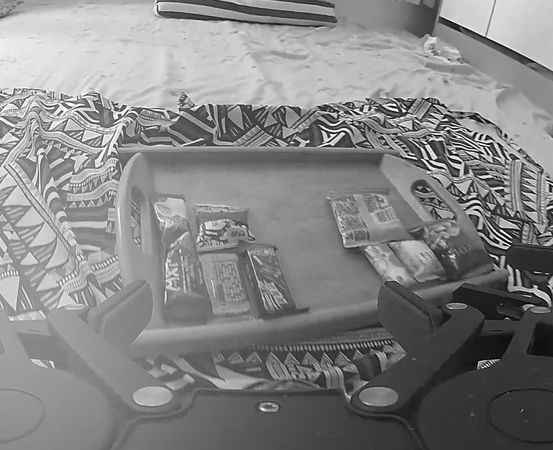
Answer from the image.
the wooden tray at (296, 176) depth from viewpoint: 458 mm
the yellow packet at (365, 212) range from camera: 402 mm
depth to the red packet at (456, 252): 347 mm
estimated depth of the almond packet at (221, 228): 335 mm
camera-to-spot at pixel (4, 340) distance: 69 mm
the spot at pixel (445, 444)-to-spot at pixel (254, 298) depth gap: 252 mm
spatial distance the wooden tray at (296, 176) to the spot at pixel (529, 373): 408 mm
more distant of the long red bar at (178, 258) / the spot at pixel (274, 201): the spot at pixel (274, 201)
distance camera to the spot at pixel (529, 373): 61 mm
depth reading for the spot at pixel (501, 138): 717 mm
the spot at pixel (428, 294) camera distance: 317 mm
